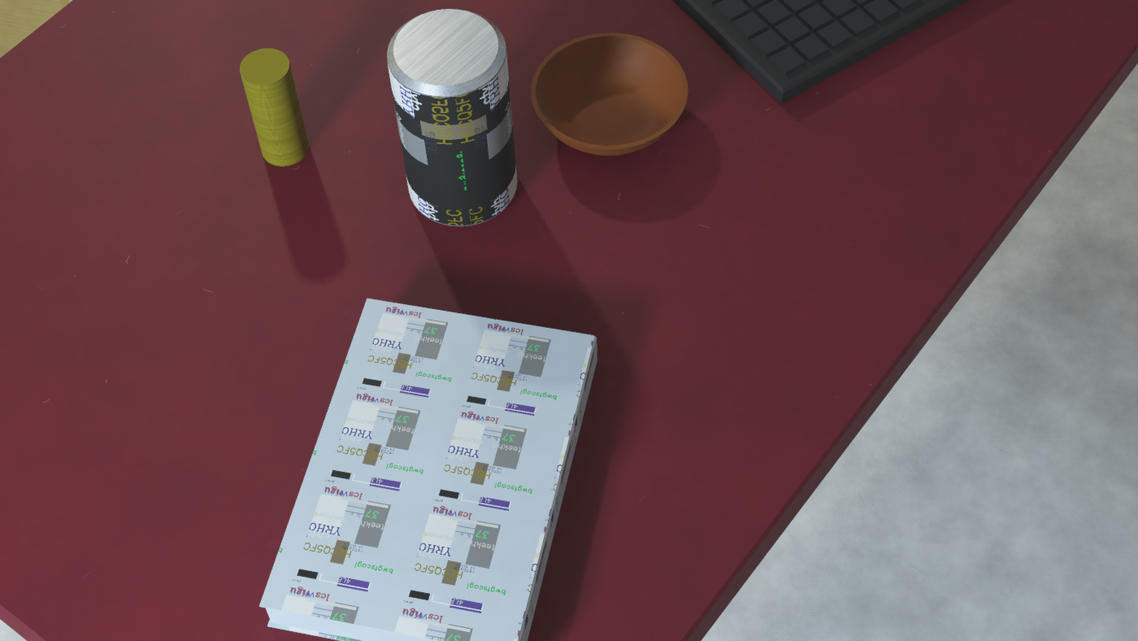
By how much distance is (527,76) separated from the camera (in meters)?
1.082

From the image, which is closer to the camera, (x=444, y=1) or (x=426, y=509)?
(x=426, y=509)

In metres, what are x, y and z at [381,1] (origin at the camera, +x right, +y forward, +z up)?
(-0.125, 1.124, 0.212)

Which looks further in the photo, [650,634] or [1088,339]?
[1088,339]

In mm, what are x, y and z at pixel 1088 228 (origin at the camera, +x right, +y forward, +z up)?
(596, 1939, 105)

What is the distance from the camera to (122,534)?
901 millimetres

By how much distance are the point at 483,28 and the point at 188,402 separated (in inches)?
10.46

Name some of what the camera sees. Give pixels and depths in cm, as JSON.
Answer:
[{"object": "cylinder", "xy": [274, 106], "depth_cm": 100.1}]

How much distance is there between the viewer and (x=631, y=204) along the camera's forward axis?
1019 millimetres

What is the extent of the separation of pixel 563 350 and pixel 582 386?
26 millimetres

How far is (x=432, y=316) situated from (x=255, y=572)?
17.1cm

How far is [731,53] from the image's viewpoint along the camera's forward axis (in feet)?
3.549

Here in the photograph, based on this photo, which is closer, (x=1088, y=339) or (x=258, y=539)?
(x=258, y=539)

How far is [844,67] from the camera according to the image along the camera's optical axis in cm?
107.3

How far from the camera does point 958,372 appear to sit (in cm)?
183.2

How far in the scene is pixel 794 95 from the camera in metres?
1.061

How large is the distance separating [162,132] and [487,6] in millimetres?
228

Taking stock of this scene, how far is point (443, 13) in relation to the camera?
945 millimetres
